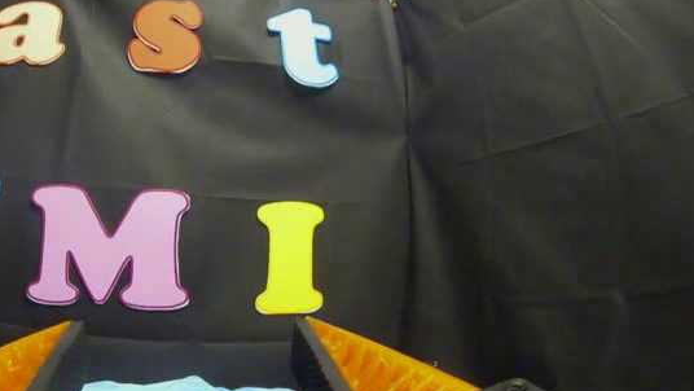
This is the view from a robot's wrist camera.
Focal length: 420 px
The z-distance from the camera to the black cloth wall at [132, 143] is 88.1 cm.
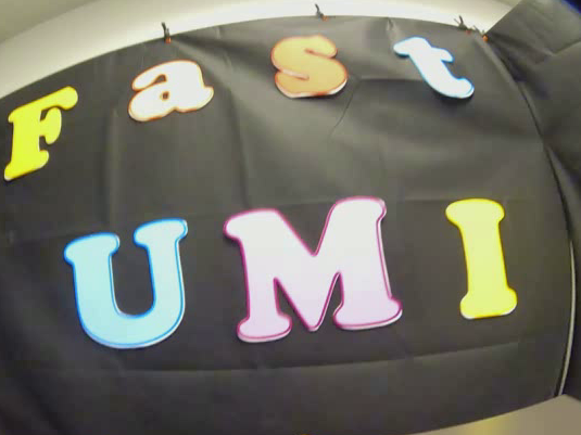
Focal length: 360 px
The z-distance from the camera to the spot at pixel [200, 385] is 65.8 cm.
